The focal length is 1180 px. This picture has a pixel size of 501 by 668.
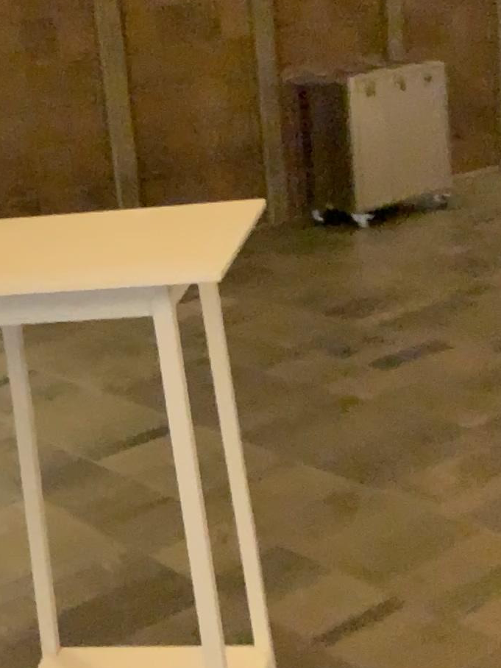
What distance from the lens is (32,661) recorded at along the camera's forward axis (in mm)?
2821

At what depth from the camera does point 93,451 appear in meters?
4.31

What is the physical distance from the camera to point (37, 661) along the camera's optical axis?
268 cm

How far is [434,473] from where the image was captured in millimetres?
3857

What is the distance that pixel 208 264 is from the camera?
1829 mm

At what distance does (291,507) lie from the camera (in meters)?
3.70

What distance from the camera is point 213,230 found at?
6.24 ft

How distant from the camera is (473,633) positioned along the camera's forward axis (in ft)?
9.49

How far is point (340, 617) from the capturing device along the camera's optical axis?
302 centimetres

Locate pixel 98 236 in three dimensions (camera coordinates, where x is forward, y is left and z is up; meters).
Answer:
(1.94, 0.25, 0.16)

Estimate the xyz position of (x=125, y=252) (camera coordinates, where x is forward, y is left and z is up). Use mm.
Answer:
(1842, 196, 128)
